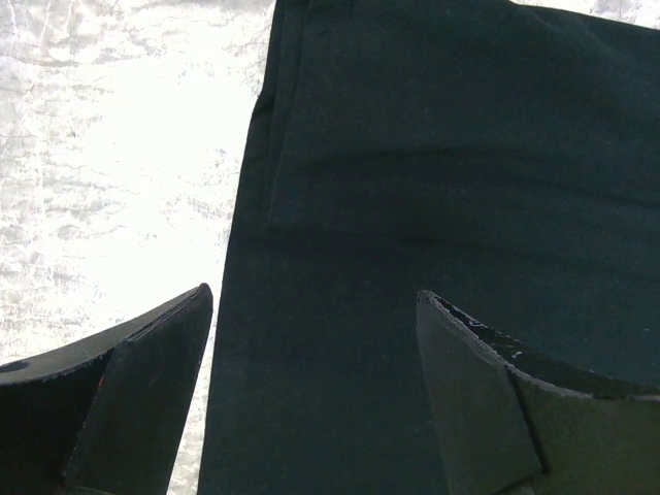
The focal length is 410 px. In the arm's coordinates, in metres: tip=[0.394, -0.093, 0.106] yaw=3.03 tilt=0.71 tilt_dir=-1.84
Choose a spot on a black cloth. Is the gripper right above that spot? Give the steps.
Black cloth: pixel (459, 150)
Spot straight below the gripper: (300, 252)
Offset right in the picture ~ 0.090 m
Offset up in the picture ~ 0.059 m
Picture right, in the arm's axes = (cos(yaw), sin(yaw)) = (cos(3.03), sin(3.03)) = (-0.994, 0.111)
Picture up, in the arm's axes = (-sin(yaw), cos(yaw)) = (-0.111, -0.994)
Move = offset right * picture right + offset up * picture up = 0.090 * (-0.994, 0.111) + 0.059 * (-0.111, -0.994) = (-0.096, -0.049) m
Target = tip + move = (0.394, -0.093) + (-0.096, -0.049) = (0.298, -0.142) m
Length of the move = sqrt((-0.096)**2 + (-0.049)**2) = 0.108 m
Lined up (within 0.02 m)? 0.108 >= 0.02, so no
